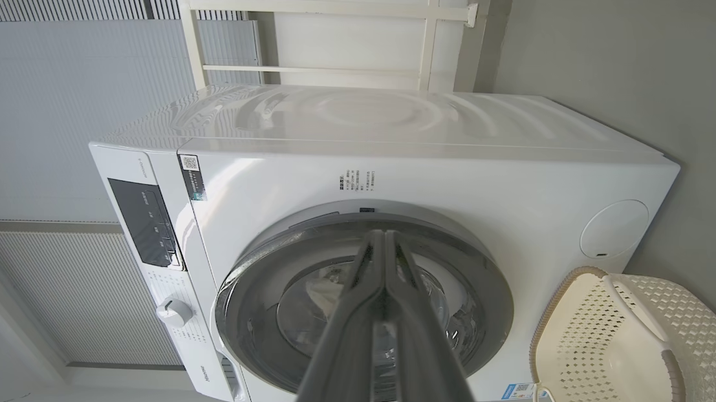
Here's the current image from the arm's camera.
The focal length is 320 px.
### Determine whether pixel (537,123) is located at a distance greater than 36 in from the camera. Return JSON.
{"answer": false}

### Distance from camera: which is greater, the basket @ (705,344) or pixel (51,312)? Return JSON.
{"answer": "pixel (51,312)"}

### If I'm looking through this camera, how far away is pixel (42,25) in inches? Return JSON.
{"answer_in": 40.5}

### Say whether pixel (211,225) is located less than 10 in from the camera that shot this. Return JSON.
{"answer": false}

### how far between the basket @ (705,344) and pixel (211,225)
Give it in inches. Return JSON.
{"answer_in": 23.5}

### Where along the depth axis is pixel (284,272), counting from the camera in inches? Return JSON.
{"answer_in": 17.7}

